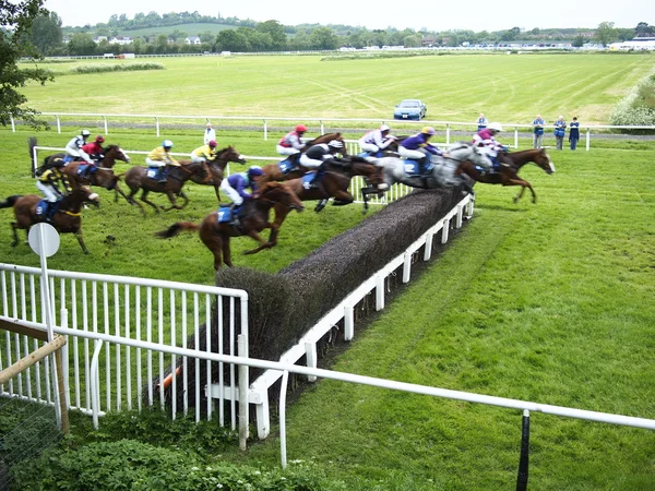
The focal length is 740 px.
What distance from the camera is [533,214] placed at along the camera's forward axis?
13.4 meters

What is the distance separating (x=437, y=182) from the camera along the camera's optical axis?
11.3 meters

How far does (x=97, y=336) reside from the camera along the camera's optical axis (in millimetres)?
5520

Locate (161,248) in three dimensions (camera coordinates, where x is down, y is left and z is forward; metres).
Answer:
(0.04, 2.52, 11.27)

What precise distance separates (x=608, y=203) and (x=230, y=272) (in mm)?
10222

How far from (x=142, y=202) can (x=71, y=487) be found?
403 inches

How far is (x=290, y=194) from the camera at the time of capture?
29.9 ft

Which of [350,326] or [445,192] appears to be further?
[445,192]

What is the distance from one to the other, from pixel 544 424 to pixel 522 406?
6.68 ft

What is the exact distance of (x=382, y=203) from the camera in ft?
45.6

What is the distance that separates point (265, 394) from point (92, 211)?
929 centimetres

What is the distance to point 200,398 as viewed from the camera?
18.9 ft

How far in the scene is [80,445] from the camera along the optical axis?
5.52 meters

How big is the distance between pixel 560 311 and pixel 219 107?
3151 centimetres

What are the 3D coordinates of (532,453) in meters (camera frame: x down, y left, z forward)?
(1.52, -1.50, 5.46)

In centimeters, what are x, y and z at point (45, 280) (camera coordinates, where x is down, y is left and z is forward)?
(26, 206, 543)

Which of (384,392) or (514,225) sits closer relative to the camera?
(384,392)

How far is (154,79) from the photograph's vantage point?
54.3m

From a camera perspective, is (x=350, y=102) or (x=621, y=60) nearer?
(x=350, y=102)

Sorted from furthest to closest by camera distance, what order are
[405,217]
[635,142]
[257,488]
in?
[635,142] > [405,217] > [257,488]

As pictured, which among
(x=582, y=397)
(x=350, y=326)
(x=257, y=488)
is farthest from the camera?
(x=350, y=326)

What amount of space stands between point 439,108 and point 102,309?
29.3 meters

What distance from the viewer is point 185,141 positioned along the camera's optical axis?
22.3 metres
